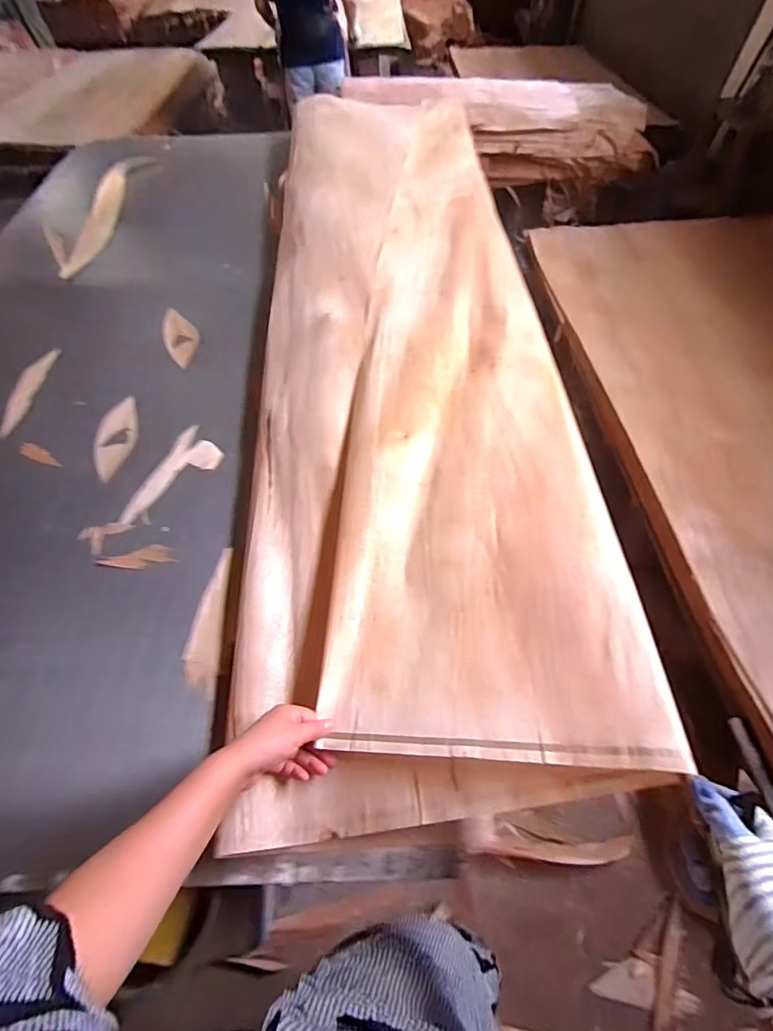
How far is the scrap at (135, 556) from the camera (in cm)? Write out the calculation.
Edges: (97, 566), (168, 547)
Actual size ≈ 11.9 cm
Apparent size = √((168 − 97)² + (566 − 547)²) = 73 px
Focal length ≈ 490 px
Distance from the camera = focal length × actual size ÷ apparent size = 490 × 11.9 ÷ 73 = 79.9 cm
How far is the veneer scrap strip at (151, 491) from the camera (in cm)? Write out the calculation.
Edges: (93, 555), (209, 440)
Actual size ≈ 29.1 cm
Apparent size = √((209 − 93)² + (555 − 440)²) = 163 px
Distance from the camera = focal length × actual size ÷ apparent size = 490 × 29.1 ÷ 163 = 87.5 cm
